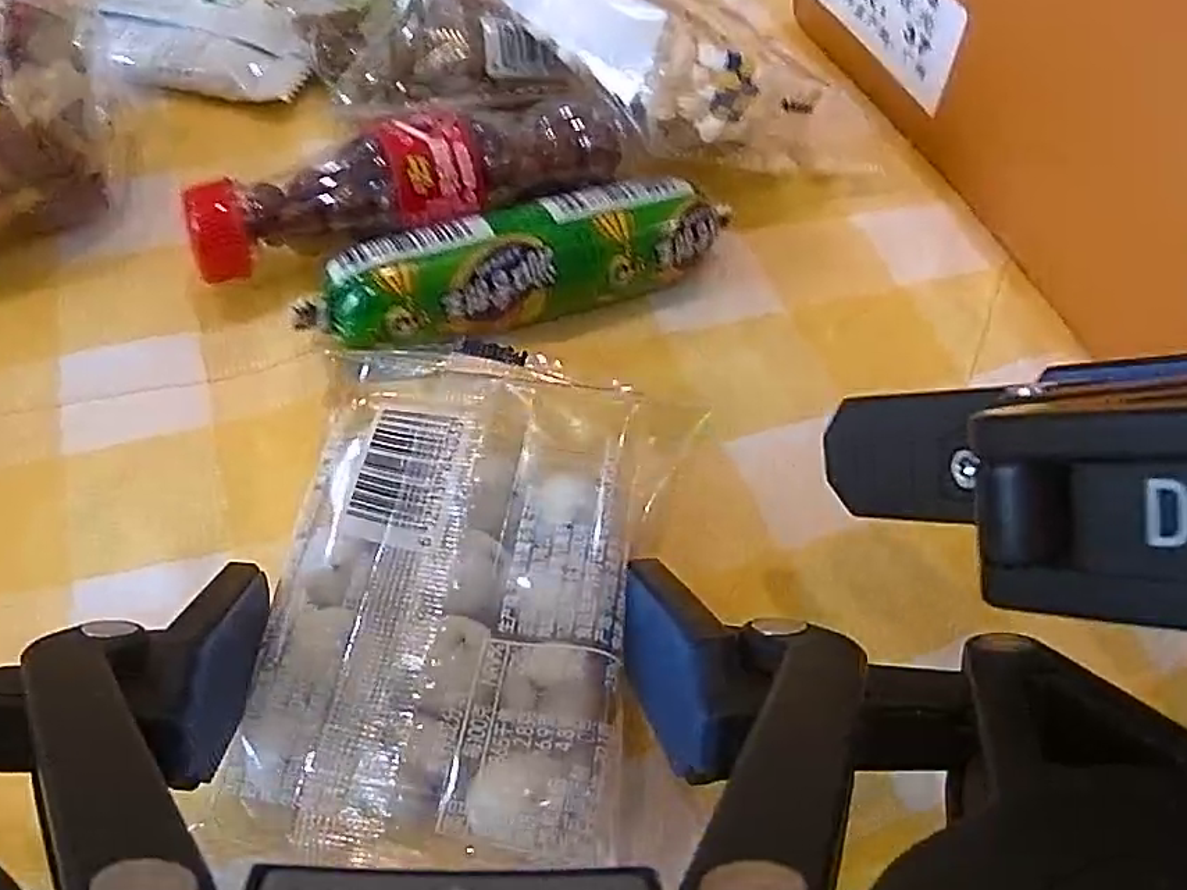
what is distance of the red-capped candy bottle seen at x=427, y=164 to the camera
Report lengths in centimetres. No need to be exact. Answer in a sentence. From the lens, the red-capped candy bottle seen at x=427, y=164 is about 21 centimetres away.
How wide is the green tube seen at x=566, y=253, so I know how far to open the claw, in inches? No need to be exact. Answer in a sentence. The physical width of the green tube seen at x=566, y=253 comes out to 1 inch.
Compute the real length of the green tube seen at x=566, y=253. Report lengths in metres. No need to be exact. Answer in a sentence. Lengthwise, the green tube seen at x=566, y=253 comes in at around 0.09 metres.
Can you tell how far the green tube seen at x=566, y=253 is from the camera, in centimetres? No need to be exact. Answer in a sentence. The green tube seen at x=566, y=253 lies at roughly 20 centimetres from the camera.
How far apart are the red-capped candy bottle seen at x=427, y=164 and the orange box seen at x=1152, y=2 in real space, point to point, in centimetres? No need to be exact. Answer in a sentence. The distance separating the red-capped candy bottle seen at x=427, y=164 and the orange box seen at x=1152, y=2 is roughly 16 centimetres.
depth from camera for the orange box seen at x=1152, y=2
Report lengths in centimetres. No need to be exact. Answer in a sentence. The z-distance from the camera to the orange box seen at x=1152, y=2 is 17 centimetres.
